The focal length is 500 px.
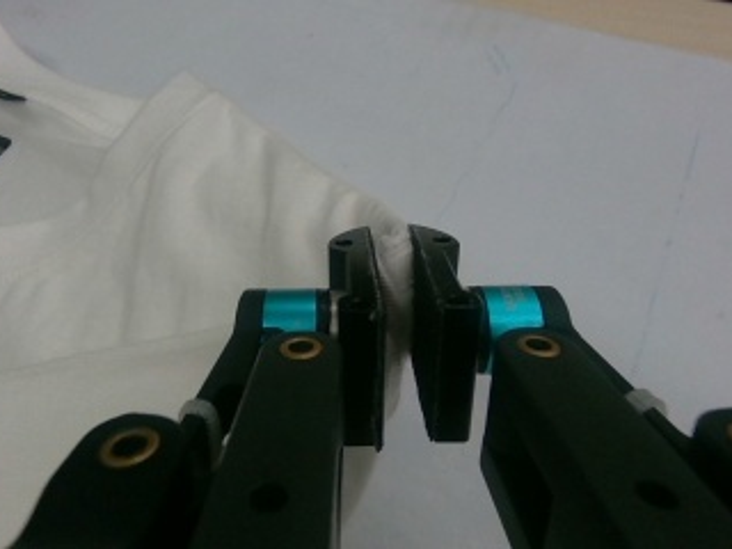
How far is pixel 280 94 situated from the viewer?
0.709 feet

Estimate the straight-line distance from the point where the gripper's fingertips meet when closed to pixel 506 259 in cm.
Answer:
7.3

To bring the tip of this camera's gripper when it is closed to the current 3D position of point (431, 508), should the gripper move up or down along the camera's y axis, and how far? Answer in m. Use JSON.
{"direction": "down", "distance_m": 0.055}

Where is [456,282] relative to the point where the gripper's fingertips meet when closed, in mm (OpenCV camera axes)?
(13, -5, -24)

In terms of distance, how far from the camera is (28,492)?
0.407 feet

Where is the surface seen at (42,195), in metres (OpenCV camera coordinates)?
(-0.128, -0.031, 0.189)

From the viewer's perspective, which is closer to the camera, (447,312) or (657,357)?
(447,312)

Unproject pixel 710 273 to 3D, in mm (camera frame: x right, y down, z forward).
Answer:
(110, 0, 164)

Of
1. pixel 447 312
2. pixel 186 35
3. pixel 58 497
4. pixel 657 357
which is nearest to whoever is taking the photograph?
pixel 58 497

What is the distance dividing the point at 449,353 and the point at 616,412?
0.091 feet

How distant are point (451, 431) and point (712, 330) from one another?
111mm

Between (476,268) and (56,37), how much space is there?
0.25 m

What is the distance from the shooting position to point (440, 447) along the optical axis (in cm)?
13.8

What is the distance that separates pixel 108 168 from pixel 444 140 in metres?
0.13

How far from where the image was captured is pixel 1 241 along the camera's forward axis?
180 mm

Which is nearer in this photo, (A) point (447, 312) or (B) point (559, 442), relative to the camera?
(B) point (559, 442)

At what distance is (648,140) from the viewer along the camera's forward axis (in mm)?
196

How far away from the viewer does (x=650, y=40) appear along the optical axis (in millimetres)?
252

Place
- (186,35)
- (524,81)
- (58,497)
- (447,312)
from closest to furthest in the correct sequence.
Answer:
(58,497), (447,312), (524,81), (186,35)

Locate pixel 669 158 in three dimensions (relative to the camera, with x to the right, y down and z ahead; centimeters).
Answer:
(11.3, -4.3, 19.0)

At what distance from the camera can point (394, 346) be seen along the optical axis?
102 millimetres

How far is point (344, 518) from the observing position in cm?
12.6

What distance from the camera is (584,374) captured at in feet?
0.22

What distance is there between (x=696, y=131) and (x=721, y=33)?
0.327 ft

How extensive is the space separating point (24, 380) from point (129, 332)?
34 millimetres

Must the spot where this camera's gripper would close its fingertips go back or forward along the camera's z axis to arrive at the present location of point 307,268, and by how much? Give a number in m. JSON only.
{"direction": "forward", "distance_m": 0.042}

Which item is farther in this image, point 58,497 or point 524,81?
point 524,81
